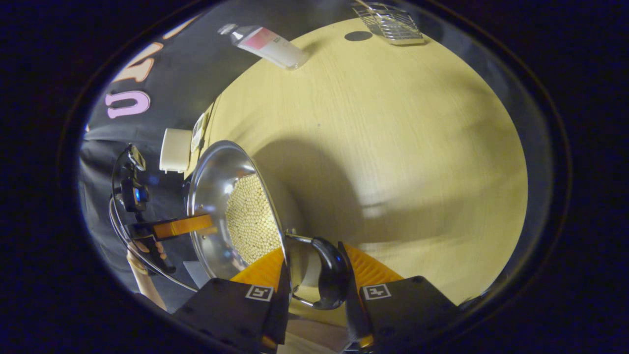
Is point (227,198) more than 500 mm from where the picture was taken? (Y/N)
N.
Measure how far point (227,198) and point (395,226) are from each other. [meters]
The distance is about 0.28 m.
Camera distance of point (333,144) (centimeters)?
Around 20 cm.
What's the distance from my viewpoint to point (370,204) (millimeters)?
Roughly 172 mm from the viewpoint.
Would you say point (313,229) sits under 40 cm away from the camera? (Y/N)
Y.
